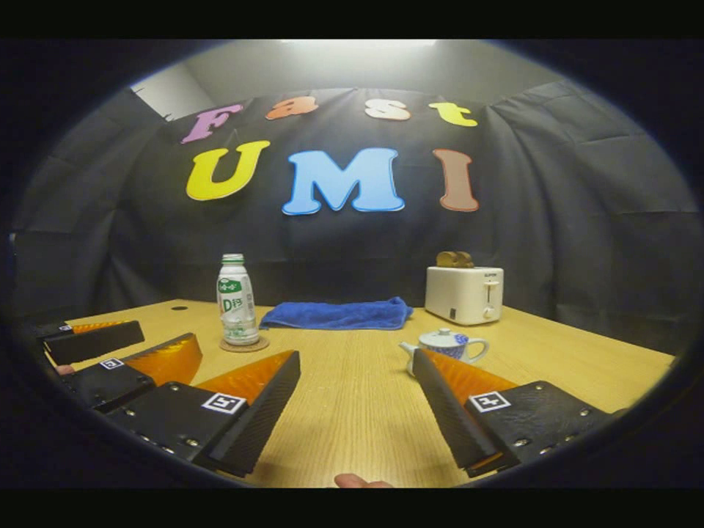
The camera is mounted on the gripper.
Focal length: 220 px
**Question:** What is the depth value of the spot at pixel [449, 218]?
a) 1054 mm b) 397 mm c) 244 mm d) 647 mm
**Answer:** d

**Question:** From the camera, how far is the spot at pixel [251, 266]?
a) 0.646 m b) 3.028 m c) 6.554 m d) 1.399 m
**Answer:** a

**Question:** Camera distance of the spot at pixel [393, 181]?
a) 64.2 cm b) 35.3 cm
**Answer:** a

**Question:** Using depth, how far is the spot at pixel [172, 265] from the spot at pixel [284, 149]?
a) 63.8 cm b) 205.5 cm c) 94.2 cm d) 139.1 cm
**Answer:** a

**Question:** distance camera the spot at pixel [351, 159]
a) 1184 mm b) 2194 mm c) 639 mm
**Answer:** c

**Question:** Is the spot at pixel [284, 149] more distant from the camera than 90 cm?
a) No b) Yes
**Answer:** a

